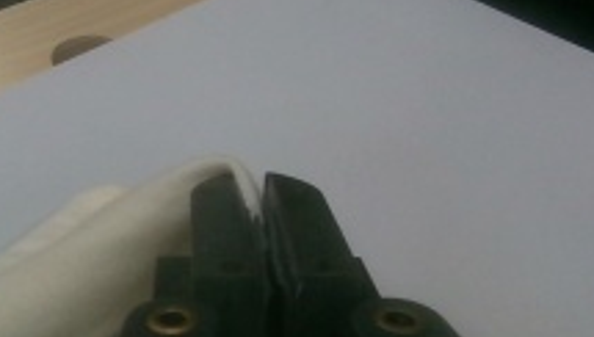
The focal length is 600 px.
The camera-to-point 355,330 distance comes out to seven centimetres.
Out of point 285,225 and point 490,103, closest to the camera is point 285,225.
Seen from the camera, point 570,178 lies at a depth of thirty-five centimetres.
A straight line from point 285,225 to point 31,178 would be twenty-one centimetres long.
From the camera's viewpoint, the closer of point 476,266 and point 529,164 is point 476,266.
